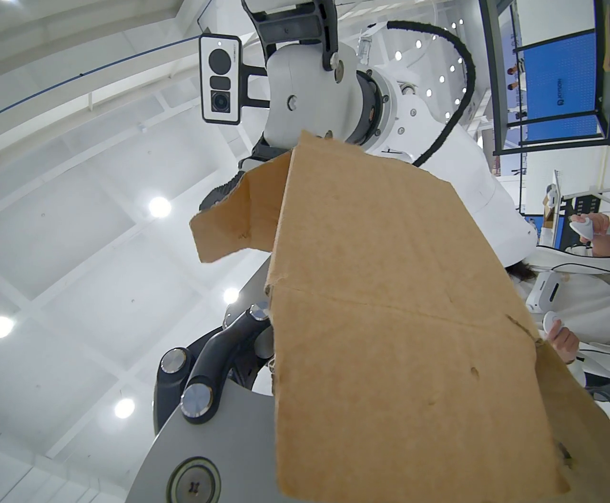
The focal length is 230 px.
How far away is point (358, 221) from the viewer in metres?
0.071

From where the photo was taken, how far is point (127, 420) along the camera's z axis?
4.038 metres

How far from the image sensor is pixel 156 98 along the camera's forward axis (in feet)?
11.429

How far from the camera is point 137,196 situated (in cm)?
361.8

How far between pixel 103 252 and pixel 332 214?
445.6 centimetres

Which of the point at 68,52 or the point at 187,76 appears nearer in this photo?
the point at 68,52

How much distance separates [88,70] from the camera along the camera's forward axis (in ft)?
8.982

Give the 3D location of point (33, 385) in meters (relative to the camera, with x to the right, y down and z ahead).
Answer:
(-3.883, 2.138, 3.323)

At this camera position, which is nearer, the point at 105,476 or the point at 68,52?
the point at 68,52

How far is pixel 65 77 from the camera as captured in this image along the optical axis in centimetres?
260.9

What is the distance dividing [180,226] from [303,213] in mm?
4266

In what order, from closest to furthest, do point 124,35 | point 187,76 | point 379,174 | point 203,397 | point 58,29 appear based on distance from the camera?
point 203,397 < point 379,174 < point 58,29 < point 124,35 < point 187,76

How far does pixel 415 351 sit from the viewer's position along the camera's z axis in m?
0.053

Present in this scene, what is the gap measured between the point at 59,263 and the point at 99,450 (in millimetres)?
3488

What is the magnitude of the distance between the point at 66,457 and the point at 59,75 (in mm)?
6022

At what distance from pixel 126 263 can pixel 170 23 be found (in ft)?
12.097

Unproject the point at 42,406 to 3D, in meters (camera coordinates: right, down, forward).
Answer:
(-3.867, 2.544, 3.429)

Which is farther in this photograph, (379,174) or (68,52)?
(68,52)

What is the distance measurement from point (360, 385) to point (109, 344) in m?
4.994

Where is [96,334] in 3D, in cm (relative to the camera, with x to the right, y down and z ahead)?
(-304.7, 140.8, 366.9)

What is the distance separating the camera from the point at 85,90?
8.931 feet

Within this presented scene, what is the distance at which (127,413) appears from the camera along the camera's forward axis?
398.9 cm

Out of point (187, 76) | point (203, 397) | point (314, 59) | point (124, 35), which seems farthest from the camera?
point (187, 76)
